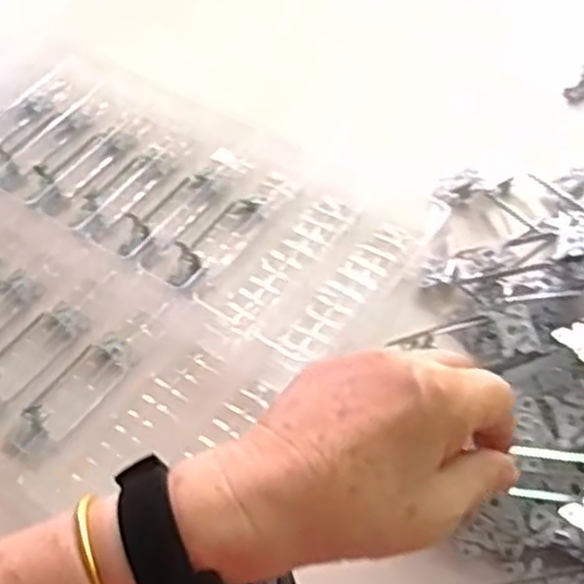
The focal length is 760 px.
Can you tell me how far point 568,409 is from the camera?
1.514ft

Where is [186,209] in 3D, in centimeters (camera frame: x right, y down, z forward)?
(-8.1, -6.2, 57.9)

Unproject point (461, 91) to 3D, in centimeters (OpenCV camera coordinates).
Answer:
(16.1, -19.3, 78.4)

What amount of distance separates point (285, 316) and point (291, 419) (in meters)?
0.233

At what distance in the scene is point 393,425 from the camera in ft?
0.951

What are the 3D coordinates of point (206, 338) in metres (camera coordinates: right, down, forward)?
(-0.059, 0.032, 0.524)

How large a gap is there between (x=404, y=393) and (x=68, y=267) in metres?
0.340

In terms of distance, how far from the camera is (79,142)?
641mm

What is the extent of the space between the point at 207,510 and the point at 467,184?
0.386 meters

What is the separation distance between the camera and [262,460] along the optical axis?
0.288 meters

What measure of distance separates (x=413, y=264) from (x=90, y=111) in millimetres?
315

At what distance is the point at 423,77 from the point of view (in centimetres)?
78.9

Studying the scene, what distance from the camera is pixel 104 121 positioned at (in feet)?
2.162

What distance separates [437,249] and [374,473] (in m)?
0.306

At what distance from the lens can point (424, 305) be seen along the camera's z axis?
1.784 feet

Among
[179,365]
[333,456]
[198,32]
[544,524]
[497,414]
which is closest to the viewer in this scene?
[333,456]

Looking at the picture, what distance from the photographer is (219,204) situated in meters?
0.595

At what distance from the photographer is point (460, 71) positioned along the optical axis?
2.746ft

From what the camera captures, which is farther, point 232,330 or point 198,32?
point 198,32

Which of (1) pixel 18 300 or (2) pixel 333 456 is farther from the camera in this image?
(1) pixel 18 300

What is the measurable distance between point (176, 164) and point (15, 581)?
16.36 inches

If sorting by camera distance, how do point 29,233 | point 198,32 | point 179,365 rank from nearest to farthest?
point 179,365 < point 29,233 < point 198,32
